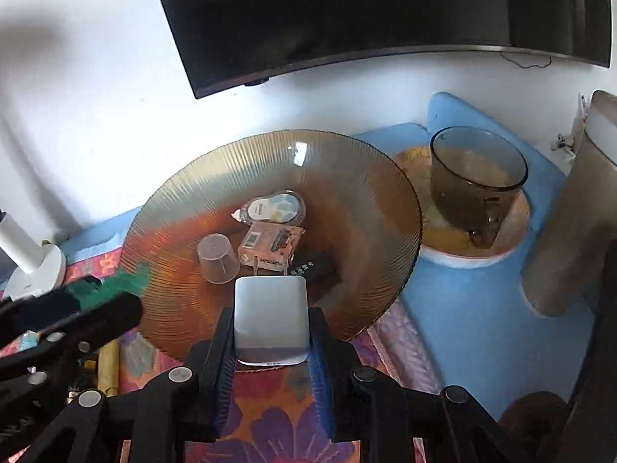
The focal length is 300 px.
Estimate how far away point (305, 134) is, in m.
0.32
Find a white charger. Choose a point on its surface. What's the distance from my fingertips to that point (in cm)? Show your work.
Where the fingertips would meet: at (270, 322), depth ≈ 12.9 cm
White charger: at (271, 306), depth ≈ 10.2 cm
Forward = object depth - fingertip depth = 10.2 - 12.9 = -2.7 cm
Right of the fingertips ≈ 0.0 cm
Down from the fingertips ≈ -1.3 cm
Total distance = √(forward² + right² + down²) = √((-2.7)² + 0.0² + (-1.3)²) = 3.0 cm
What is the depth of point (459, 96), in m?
0.42
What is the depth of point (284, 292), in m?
0.10
